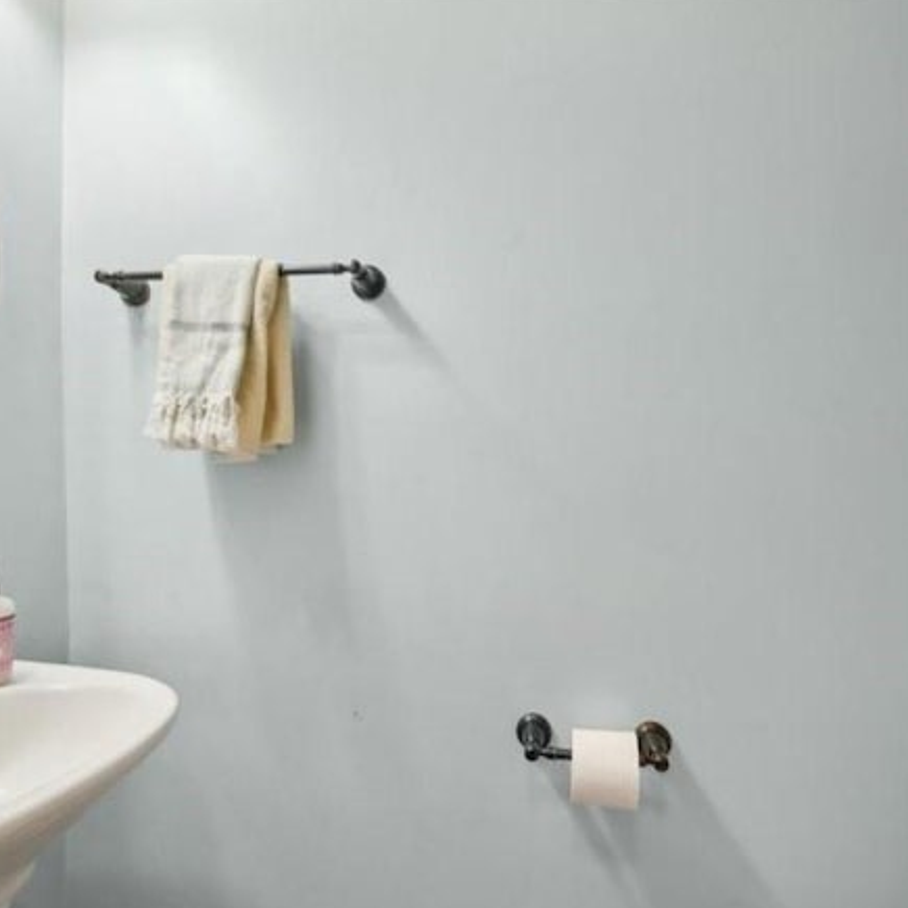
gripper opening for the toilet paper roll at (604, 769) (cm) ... 11
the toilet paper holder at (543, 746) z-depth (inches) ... 40
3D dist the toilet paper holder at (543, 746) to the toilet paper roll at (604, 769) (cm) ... 10
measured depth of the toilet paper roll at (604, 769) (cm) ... 96
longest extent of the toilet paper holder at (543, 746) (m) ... 0.23
